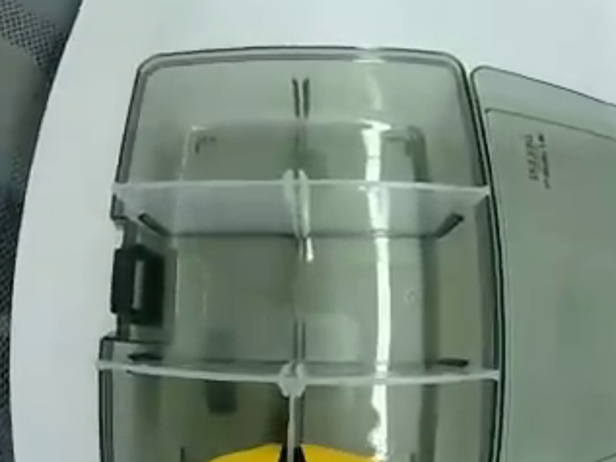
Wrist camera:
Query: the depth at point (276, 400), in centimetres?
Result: 14.4 cm
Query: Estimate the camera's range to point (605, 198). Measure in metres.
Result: 0.147 m
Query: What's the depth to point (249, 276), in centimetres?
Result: 15.8 cm
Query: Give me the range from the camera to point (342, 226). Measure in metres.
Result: 0.154 m
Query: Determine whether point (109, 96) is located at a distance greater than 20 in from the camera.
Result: no
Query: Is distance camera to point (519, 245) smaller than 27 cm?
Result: yes
